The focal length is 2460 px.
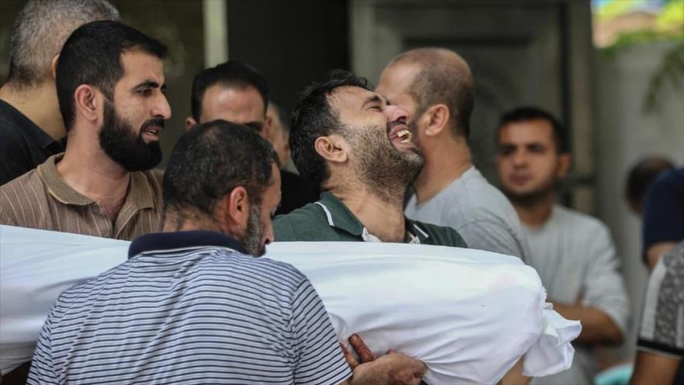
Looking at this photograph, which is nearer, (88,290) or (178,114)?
(88,290)

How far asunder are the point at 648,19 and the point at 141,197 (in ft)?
31.4

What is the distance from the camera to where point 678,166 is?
13.2 meters

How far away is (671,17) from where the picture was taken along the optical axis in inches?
587

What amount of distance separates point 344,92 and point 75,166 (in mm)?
732

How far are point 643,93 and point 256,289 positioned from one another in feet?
28.4

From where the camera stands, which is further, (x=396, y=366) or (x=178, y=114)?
(x=178, y=114)

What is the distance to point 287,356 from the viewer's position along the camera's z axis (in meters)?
4.83

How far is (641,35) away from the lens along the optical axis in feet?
44.2

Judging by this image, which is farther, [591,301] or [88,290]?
[591,301]

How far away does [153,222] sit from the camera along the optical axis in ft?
20.7

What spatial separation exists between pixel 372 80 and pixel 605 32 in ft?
16.3

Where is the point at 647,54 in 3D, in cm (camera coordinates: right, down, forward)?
(166, -75, 1341)

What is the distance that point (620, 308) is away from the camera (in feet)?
30.9

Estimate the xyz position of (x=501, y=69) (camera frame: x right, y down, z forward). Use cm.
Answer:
(80, -62, 1239)

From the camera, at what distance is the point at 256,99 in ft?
26.0

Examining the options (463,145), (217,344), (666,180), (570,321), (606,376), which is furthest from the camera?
(606,376)

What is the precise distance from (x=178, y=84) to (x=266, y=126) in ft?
8.51

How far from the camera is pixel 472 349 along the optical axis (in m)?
5.40

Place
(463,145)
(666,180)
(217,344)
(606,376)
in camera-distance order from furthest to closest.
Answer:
(606,376) > (666,180) > (463,145) > (217,344)

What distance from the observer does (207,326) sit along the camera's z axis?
15.6 feet

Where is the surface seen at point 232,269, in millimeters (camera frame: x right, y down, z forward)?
(-215, 150, 4809)

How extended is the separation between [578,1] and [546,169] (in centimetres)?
250
